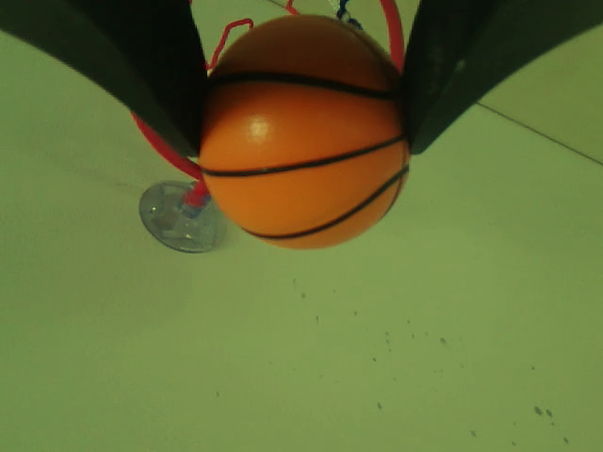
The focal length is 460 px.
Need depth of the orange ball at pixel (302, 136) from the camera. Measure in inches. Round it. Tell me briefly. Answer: Its depth is about 4 in.
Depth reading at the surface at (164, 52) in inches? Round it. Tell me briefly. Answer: Roughly 4 in.
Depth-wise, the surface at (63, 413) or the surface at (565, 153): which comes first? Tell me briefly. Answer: The nearer one is the surface at (63, 413).
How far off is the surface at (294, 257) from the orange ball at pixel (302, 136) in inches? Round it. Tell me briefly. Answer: Just about 6 in.
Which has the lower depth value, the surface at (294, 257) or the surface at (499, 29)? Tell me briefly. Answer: The surface at (499, 29).
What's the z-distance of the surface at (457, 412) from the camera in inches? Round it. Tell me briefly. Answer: Looks like 9 in.
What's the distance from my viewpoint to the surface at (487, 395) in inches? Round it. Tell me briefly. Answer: The depth is 10 in.
